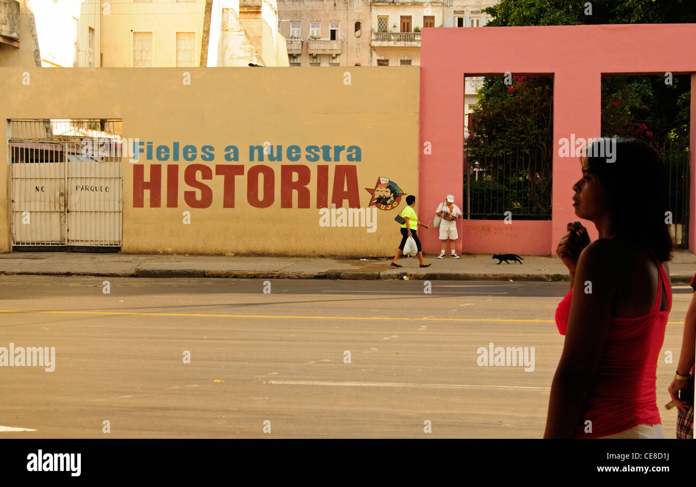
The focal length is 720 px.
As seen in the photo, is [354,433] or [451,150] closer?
[354,433]

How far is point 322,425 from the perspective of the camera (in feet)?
16.6

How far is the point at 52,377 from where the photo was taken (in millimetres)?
6504

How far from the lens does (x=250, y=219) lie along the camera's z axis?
18.6 metres

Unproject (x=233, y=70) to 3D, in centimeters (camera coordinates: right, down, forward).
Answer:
(-294, -443, 1852)

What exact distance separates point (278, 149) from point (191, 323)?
32.2 ft

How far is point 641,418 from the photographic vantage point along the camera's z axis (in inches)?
91.4

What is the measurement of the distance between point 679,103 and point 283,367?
18.2m

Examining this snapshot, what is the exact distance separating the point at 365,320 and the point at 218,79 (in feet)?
35.9

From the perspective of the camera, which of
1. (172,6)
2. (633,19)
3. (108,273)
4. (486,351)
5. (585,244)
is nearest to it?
(585,244)

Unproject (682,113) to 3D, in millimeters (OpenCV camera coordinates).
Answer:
(9944, -3853, 21484)

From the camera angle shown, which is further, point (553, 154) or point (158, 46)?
point (158, 46)

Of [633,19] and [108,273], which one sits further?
[633,19]

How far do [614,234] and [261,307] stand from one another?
350 inches

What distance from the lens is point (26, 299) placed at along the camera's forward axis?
464 inches

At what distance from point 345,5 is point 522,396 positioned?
55.9m

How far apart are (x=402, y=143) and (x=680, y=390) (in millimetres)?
15378

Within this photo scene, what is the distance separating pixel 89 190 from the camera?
18.9 m

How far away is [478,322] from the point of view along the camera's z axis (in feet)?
31.2

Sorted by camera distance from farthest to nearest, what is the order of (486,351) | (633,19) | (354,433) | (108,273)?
(633,19), (108,273), (486,351), (354,433)

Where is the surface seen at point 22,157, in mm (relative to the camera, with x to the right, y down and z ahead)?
(-8646, -2277, 19203)

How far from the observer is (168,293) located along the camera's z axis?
12656 millimetres

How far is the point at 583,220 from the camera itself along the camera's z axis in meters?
17.4
